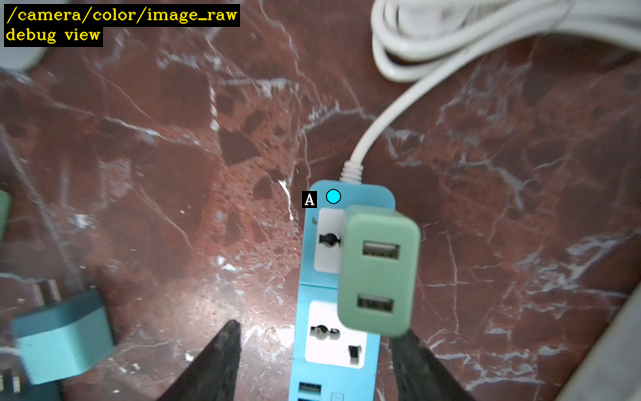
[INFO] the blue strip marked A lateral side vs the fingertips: right
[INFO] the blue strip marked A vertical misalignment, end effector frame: 3.3 cm up
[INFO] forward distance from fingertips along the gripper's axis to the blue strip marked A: 5.2 cm
